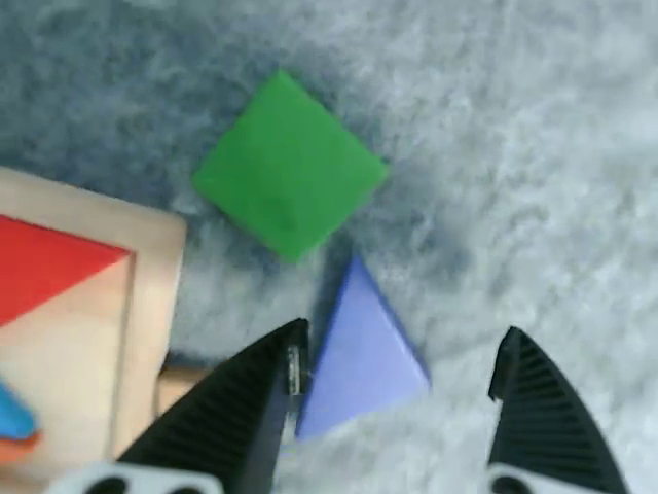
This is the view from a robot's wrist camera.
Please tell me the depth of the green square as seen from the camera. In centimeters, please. About 11.2cm
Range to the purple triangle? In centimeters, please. About 13.9cm
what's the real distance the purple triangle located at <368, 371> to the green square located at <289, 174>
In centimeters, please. About 6.5cm
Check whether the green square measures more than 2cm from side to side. Yes
